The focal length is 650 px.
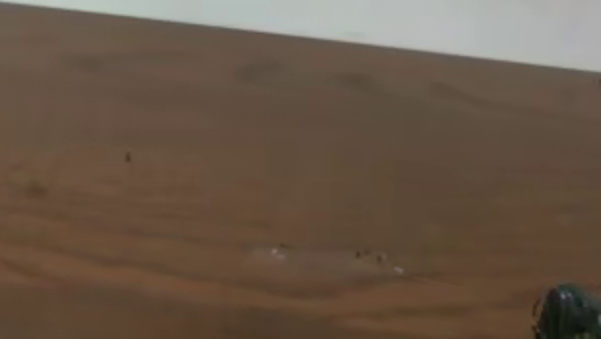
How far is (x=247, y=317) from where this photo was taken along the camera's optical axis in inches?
12.73

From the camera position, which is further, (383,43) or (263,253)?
(383,43)

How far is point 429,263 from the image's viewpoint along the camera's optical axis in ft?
1.255

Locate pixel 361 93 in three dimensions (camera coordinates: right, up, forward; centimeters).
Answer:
(4.8, 6.3, 54.3)

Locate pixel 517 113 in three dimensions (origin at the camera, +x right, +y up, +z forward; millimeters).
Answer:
(173, 47, 559)

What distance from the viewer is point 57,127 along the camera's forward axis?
425mm

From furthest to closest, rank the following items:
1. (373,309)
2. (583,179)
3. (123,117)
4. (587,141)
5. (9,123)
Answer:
(587,141), (583,179), (123,117), (9,123), (373,309)

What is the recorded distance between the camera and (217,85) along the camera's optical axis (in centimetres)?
51.1

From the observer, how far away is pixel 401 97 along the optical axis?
548mm

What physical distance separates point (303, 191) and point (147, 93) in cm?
15.2

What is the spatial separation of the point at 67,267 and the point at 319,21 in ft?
1.214

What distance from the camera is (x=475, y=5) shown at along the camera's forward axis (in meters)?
0.617

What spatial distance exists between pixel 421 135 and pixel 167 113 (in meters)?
0.190

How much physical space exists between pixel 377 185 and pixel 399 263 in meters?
0.073

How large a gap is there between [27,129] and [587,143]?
0.419 meters

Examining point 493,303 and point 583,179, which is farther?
point 583,179

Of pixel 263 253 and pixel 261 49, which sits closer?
pixel 263 253

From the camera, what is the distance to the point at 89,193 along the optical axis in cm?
37.6

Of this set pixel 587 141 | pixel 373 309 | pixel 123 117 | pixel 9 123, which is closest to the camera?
pixel 373 309

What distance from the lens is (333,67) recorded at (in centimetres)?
57.4

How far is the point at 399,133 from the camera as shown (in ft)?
1.630

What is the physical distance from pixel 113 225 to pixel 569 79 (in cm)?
46.2

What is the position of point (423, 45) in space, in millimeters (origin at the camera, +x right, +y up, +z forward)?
(114, 119, 635)
